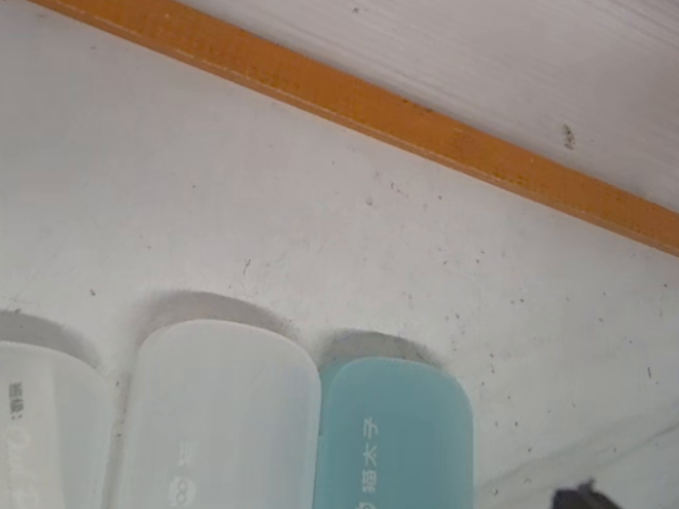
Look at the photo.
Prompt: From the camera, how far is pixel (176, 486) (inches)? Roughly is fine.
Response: 10in from the camera.

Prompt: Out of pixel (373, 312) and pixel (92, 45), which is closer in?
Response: Pixel (92, 45) is in front.

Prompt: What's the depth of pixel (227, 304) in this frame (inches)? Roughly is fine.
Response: Pixel (227, 304) sits about 11in away.

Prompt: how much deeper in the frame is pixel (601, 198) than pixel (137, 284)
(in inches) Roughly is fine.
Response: 5in farther.

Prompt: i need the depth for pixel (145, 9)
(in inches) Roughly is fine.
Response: 10in.

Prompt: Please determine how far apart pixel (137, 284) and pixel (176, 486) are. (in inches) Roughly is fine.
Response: approx 3in

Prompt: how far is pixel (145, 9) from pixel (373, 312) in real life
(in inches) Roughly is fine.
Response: Around 6in, point to point.

